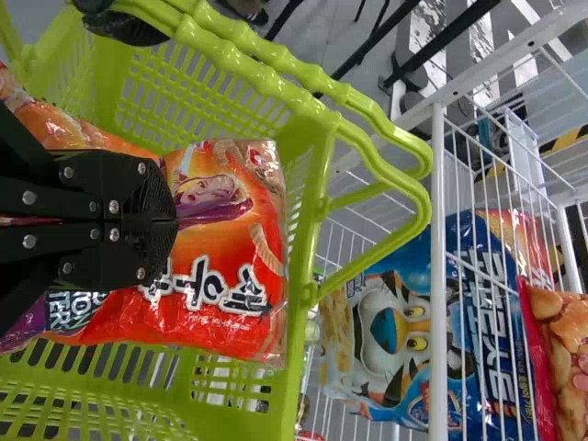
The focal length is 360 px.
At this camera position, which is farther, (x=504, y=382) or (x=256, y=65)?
(x=504, y=382)

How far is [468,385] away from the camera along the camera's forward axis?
0.378 metres

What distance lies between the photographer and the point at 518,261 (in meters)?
0.419

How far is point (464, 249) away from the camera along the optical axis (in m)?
0.429

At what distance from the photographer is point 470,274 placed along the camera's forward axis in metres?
0.423

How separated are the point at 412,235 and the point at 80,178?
187 millimetres

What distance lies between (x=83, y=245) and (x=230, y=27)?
0.103m

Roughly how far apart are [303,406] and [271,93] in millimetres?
724

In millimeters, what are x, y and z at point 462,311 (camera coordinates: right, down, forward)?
(187, 107, 410)

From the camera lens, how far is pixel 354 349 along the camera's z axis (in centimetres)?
47.3

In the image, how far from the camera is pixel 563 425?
0.284 m

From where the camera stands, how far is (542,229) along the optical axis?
0.458 m

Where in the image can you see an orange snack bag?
[217,322]

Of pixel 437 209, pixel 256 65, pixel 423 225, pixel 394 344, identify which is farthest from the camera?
pixel 394 344

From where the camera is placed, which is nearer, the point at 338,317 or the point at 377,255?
the point at 377,255

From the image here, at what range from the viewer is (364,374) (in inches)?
17.80

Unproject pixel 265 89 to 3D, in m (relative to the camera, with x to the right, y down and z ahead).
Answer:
(-0.014, -0.055, 0.155)

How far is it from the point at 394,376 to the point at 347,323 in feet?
0.305
